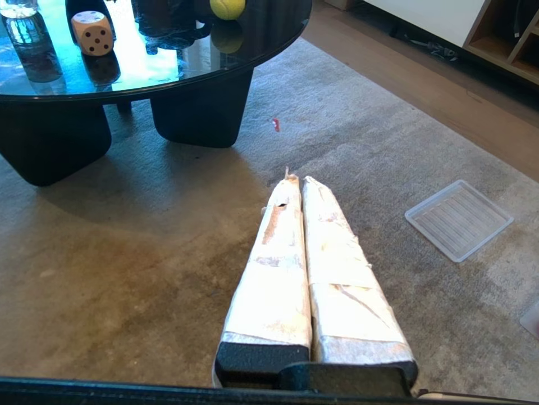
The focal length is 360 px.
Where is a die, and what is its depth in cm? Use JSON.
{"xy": [88, 21], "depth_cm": 53.8}
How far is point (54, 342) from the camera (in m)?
0.704
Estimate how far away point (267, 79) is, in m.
1.393
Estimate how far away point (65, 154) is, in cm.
93.3
